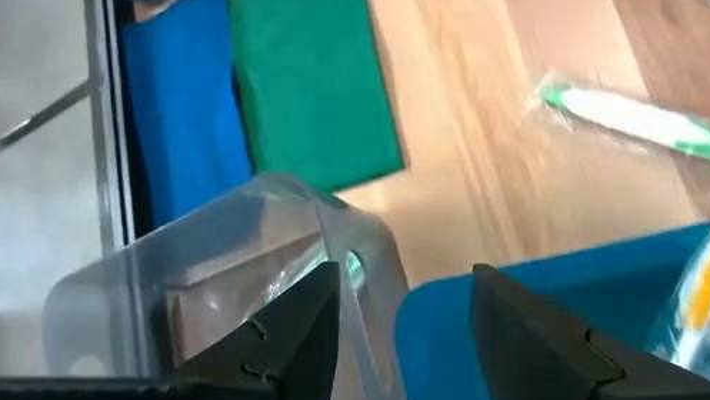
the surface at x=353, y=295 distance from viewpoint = 0.182 m
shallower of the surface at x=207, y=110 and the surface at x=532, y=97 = the surface at x=532, y=97
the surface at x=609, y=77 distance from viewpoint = 0.211 m
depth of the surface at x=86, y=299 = 0.271 m
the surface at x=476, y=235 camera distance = 0.233 m
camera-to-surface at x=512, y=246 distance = 0.223 m
